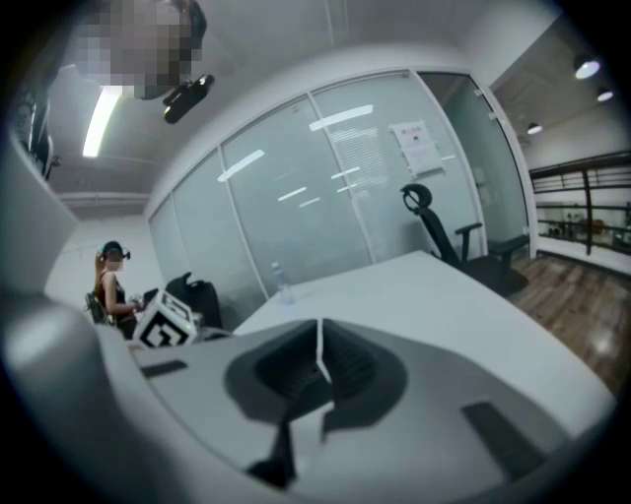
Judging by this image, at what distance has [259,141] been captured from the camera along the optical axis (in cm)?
120.0

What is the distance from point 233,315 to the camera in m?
1.62

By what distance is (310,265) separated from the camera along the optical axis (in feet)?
4.26

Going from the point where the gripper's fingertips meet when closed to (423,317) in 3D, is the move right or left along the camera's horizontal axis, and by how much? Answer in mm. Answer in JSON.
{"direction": "right", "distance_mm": 285}

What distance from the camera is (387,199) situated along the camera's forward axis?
1.08m

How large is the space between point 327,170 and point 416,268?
3.202ft

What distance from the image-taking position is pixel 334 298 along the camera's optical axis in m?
0.65

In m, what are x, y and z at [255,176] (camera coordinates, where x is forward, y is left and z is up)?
(1.266, 0.604, 0.689)

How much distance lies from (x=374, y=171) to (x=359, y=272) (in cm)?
80.6

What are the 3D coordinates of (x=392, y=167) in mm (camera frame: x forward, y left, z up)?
(1030, -586, 650)

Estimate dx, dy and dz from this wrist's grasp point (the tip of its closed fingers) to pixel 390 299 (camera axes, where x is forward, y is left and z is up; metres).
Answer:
(0.371, -0.258, -0.126)

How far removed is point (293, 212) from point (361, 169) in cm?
66.5

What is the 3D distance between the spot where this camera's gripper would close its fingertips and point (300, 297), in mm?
726

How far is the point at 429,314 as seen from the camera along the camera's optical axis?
328mm

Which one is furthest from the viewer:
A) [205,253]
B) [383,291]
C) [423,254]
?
[205,253]

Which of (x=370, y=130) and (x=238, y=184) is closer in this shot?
(x=370, y=130)

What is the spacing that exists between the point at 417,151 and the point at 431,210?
30.03 inches

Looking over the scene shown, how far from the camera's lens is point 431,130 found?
886 mm

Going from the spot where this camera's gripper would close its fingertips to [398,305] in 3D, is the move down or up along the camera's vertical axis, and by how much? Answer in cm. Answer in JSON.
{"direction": "down", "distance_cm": 12.9}

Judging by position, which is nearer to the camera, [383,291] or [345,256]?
[383,291]

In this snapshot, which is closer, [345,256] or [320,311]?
[320,311]

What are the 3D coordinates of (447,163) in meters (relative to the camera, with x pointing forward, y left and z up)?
(0.917, -1.076, 0.720)

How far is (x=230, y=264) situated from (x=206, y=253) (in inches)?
15.82

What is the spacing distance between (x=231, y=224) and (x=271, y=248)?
532 mm

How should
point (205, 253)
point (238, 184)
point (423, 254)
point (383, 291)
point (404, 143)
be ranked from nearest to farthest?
point (383, 291)
point (423, 254)
point (404, 143)
point (238, 184)
point (205, 253)

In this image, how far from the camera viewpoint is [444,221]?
3.317ft

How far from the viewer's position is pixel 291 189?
1.22 metres
